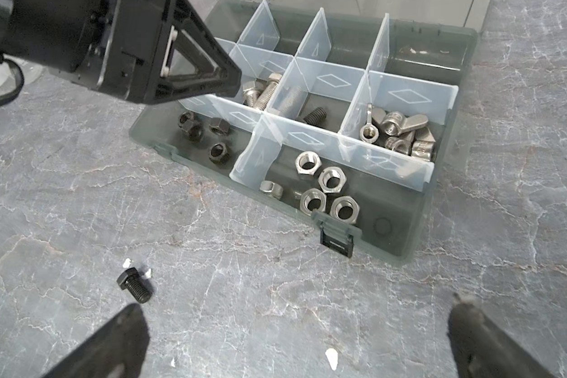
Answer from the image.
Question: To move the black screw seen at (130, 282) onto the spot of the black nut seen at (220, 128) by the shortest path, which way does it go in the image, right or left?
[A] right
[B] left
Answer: [A] right

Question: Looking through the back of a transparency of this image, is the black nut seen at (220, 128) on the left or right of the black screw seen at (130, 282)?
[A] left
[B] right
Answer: [A] left

